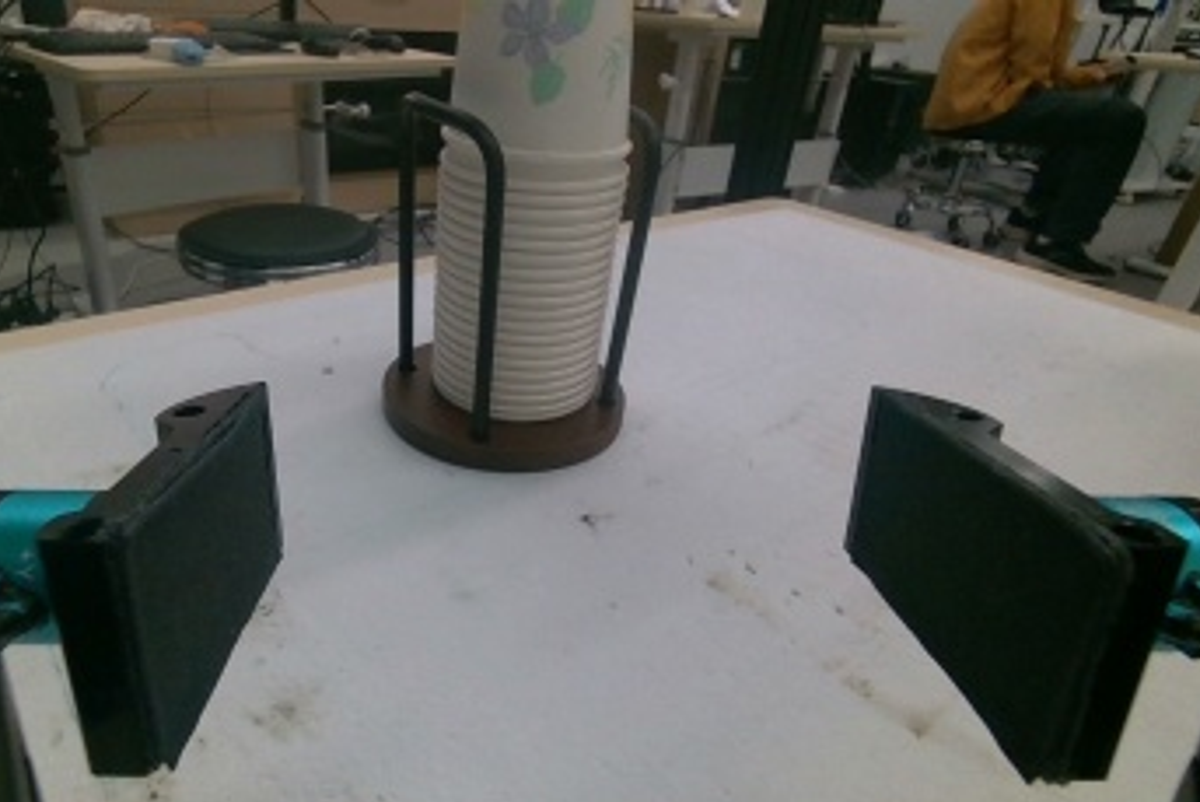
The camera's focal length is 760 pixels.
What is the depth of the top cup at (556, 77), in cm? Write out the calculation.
True span ~ 5.9 cm
Edge pixels: (456, 77), (627, 77)
Span in the image = 627 - 456 = 171 px
Distance from the camera = focal length * true span / span in the image = 760 * 5.9 / 171 = 26.2 cm
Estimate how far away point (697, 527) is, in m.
0.282
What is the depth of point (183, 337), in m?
0.387
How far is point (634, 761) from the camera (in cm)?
19.6
